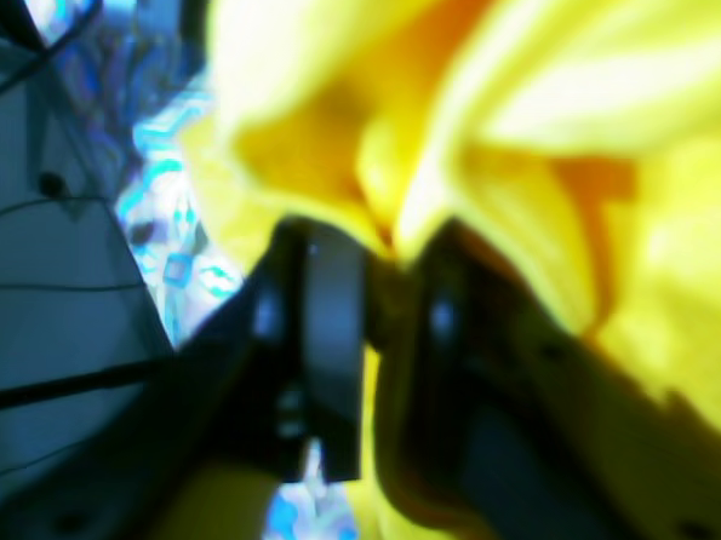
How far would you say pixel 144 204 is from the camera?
0.894ft

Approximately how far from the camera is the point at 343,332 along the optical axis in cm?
8.7

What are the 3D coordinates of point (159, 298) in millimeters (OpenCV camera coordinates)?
(-82, 12, 273)

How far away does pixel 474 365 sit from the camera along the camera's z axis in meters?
0.08

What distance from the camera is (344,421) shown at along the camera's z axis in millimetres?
88

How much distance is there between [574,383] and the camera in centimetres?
7.7

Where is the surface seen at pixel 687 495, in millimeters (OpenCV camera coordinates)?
(31, 21, 61)

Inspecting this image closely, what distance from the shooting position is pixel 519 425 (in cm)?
7.4

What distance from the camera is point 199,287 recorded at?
25.7 centimetres

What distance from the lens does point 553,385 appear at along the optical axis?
76 millimetres

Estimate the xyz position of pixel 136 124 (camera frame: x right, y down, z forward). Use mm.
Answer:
(-90, -58, 271)

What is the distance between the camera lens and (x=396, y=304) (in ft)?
0.31
